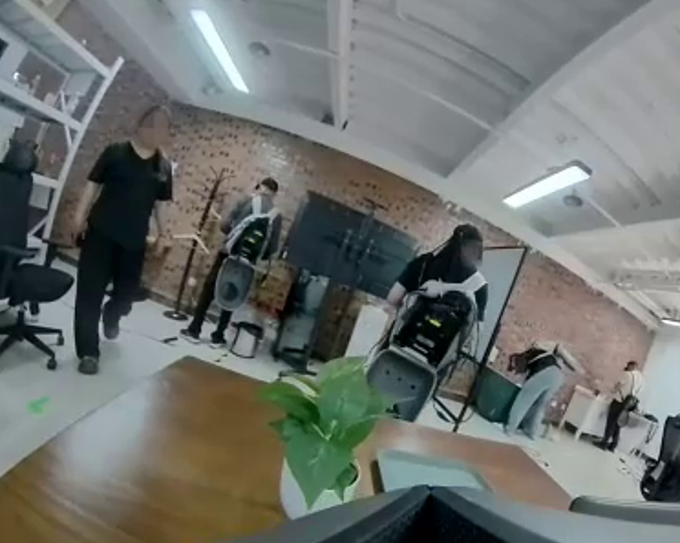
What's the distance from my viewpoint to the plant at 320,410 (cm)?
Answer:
The plant at 320,410 sits about 31 centimeters away.
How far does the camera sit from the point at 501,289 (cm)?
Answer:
The depth is 177 centimeters.
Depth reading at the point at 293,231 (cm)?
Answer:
It's roughly 273 centimeters from the lens.
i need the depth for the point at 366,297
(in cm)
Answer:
The point at 366,297 sits about 329 centimeters away.
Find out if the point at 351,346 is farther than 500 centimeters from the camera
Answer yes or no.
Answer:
no
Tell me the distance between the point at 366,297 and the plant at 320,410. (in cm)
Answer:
It's about 301 centimeters.
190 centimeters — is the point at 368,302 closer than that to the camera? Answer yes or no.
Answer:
no
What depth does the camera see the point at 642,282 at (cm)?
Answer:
267 centimeters from the camera.
